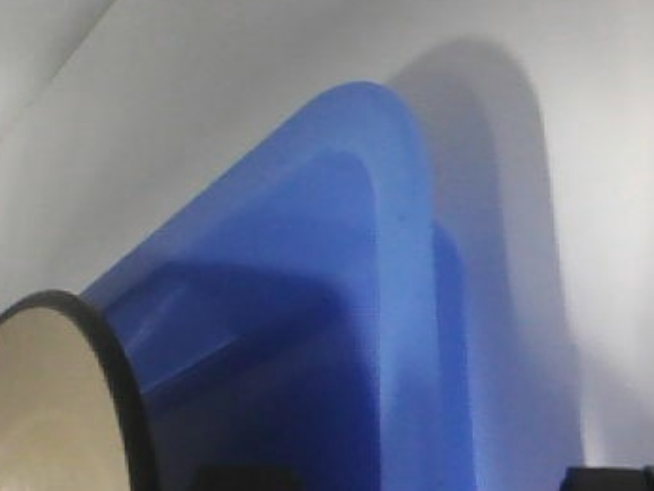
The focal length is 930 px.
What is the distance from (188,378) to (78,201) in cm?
19.7

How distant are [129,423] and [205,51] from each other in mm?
225

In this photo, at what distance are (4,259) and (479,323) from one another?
1.362ft

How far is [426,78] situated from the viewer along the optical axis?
9.60 inches

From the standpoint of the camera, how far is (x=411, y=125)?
0.180 metres

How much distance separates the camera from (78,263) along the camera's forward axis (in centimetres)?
45.1

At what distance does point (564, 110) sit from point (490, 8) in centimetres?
4.4

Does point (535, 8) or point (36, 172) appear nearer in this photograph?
point (535, 8)

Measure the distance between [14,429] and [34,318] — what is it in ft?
0.144

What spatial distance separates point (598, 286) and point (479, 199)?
0.142ft

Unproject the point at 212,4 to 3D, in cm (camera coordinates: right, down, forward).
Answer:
(-4.5, -9.6, 38.7)

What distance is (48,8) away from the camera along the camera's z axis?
527 mm

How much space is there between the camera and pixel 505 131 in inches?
8.34

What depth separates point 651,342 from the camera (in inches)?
6.53

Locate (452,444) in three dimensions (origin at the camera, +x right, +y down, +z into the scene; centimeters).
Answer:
(2.5, 3.9, 18.2)

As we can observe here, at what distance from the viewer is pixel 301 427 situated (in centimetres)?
24.6

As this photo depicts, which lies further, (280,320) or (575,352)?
(280,320)

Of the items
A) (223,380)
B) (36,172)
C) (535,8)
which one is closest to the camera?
(535,8)

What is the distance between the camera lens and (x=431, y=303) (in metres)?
0.164

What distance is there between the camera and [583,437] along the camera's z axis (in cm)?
17.1

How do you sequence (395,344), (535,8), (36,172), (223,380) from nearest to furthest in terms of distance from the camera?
1. (395,344)
2. (535,8)
3. (223,380)
4. (36,172)

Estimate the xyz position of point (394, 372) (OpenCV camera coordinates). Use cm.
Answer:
(1.2, 2.3, 16.3)

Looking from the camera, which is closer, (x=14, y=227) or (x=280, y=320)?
(x=280, y=320)
